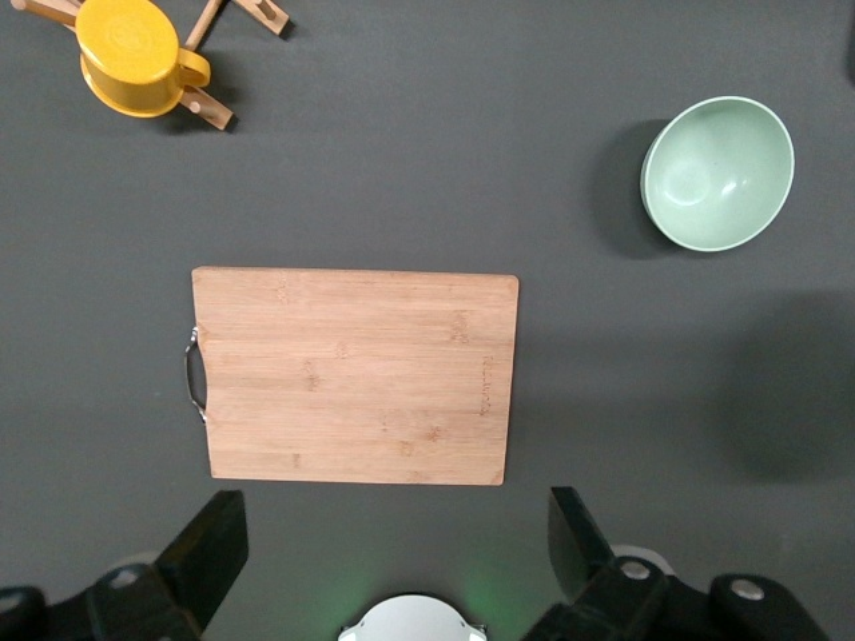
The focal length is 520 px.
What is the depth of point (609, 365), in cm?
56.4
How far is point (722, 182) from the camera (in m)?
0.504
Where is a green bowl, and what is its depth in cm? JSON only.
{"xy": [718, 175], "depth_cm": 50.3}
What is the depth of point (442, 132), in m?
0.501
